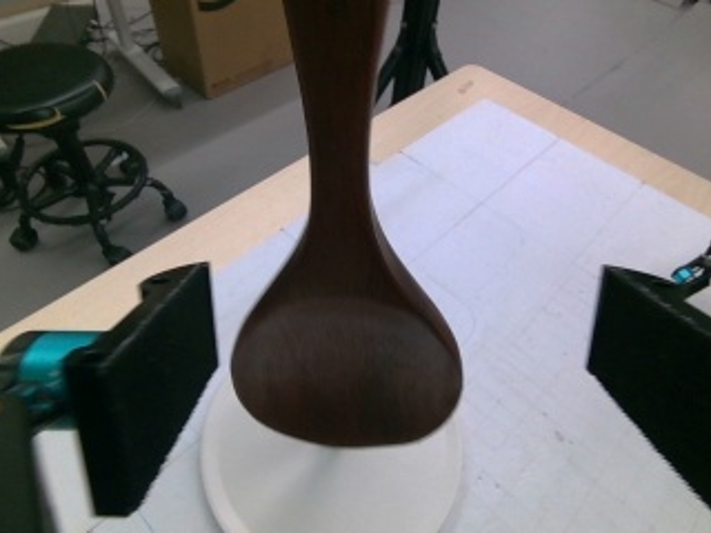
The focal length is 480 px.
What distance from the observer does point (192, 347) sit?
0.296ft

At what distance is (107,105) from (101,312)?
4.980ft

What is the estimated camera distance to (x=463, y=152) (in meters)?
0.641

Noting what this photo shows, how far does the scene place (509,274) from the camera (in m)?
0.517

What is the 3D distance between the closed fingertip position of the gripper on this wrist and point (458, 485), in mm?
322

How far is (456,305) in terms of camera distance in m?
0.488

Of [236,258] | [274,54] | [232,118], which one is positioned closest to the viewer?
[236,258]

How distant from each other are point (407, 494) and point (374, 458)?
3.6cm

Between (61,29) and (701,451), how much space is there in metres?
2.422

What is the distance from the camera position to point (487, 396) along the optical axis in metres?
0.429

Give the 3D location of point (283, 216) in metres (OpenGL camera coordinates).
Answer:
(-0.082, 0.057, -0.551)

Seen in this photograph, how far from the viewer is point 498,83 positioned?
0.789 meters

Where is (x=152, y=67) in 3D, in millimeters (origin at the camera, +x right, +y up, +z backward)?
(-736, 720, -1738)

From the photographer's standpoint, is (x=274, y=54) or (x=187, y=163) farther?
(x=274, y=54)

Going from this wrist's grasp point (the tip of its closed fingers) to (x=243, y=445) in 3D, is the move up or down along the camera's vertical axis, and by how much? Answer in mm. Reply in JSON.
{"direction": "down", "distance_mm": 133}

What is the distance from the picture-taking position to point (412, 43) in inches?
57.02

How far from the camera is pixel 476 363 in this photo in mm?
448

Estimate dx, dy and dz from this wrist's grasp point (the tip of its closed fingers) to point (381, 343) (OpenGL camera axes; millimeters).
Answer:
(-3, -14, -22)

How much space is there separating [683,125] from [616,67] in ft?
1.380

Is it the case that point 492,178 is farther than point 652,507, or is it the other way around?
point 492,178

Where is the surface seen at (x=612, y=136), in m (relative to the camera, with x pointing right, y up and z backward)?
(0.383, 0.194, -0.715)

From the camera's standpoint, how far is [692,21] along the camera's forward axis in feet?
7.959

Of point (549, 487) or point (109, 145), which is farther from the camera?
point (109, 145)

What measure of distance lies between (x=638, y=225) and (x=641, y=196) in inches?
2.19

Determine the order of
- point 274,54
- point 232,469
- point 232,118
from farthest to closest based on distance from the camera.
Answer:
point 274,54
point 232,118
point 232,469

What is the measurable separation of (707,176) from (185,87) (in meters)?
1.892

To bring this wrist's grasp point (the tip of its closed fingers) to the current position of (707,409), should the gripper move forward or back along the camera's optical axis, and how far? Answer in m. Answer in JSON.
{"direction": "back", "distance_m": 0.042}
